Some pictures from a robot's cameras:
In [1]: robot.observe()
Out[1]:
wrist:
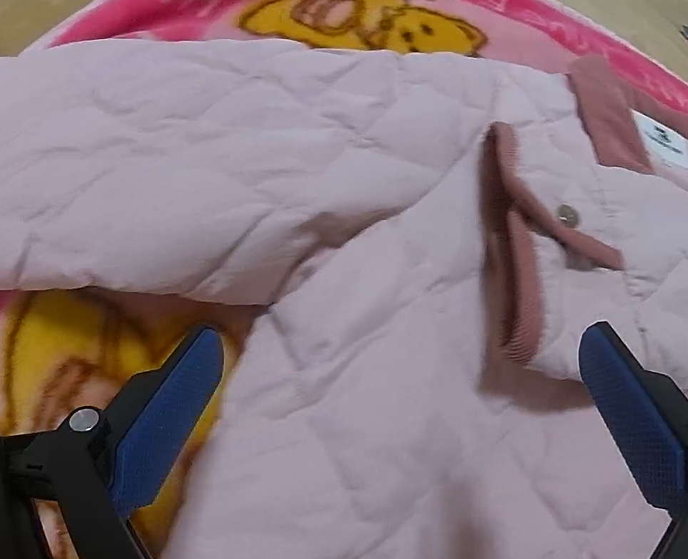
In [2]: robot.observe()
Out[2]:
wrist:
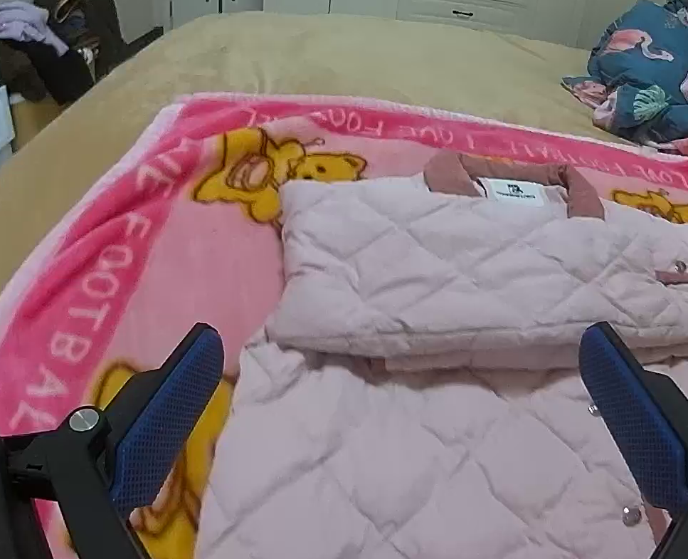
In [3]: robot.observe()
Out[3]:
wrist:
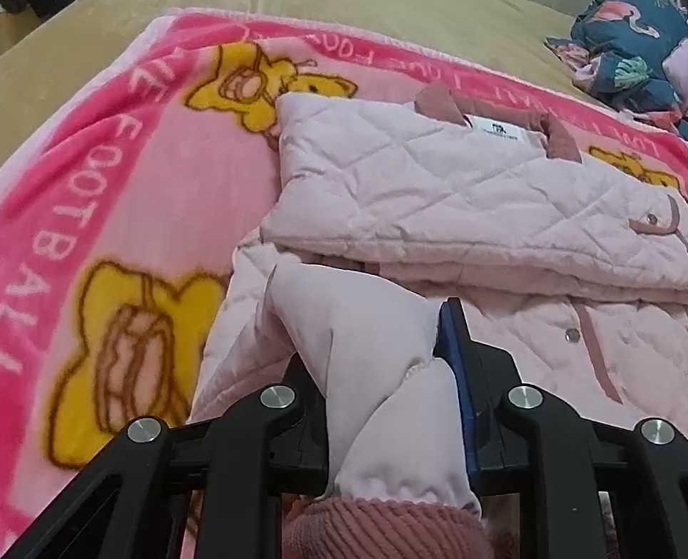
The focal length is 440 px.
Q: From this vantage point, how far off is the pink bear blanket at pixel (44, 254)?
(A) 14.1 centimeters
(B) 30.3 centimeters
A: (B)
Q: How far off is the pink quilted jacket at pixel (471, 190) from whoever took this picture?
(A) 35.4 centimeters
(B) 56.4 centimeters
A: (A)
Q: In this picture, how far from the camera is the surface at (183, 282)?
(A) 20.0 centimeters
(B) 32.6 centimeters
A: (B)
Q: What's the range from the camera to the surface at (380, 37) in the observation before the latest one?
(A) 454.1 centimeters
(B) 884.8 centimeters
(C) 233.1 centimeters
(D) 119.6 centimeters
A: (D)
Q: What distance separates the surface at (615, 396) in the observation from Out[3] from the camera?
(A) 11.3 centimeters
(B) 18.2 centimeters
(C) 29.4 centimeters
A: (C)
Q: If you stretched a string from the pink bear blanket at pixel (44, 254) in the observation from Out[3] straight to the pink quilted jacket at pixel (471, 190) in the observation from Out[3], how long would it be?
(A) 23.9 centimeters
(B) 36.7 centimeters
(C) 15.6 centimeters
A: (B)
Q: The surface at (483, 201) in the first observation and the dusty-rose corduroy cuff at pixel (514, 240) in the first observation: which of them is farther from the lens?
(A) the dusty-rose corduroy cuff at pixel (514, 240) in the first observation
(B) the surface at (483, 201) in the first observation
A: (B)
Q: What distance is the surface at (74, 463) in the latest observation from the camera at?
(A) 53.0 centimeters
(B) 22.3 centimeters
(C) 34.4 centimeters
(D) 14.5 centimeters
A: (B)
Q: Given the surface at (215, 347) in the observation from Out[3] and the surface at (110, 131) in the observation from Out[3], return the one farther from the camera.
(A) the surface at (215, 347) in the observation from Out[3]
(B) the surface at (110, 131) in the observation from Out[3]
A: (B)
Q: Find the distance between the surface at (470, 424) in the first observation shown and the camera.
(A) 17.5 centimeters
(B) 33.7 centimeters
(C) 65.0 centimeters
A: (A)
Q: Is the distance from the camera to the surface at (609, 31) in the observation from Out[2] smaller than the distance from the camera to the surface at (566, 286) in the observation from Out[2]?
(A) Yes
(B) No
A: (B)
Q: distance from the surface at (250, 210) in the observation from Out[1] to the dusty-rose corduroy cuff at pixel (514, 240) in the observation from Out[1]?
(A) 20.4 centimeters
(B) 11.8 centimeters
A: (B)
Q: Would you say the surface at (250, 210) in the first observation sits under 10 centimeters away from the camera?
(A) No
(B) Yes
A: (A)
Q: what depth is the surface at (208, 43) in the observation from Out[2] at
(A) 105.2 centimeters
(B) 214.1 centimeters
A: (A)
